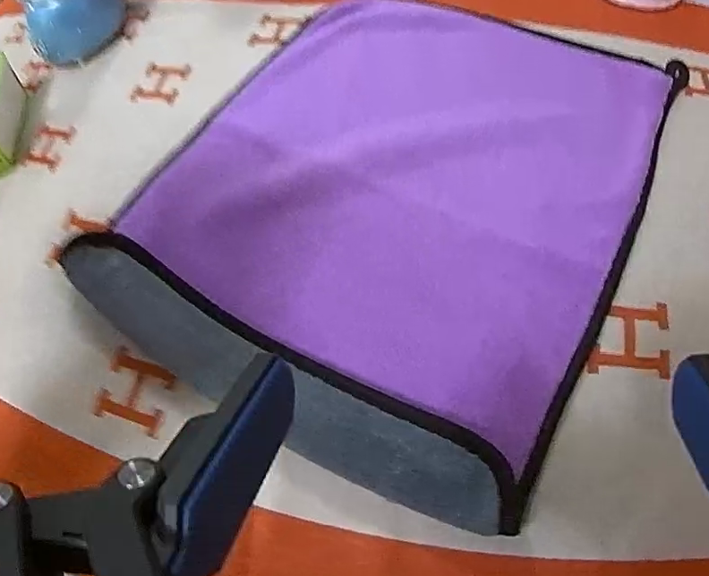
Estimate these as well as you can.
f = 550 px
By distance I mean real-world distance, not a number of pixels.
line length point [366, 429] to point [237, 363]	73 mm
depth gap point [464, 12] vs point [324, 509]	138 mm
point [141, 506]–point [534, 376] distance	221 mm
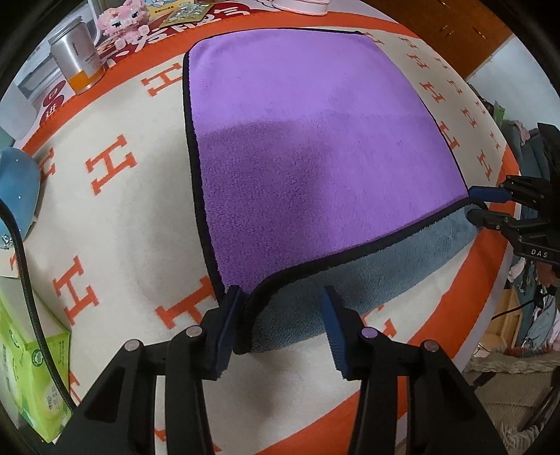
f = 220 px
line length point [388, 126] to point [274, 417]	276 mm
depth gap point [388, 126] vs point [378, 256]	42 mm
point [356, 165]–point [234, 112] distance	108 mm
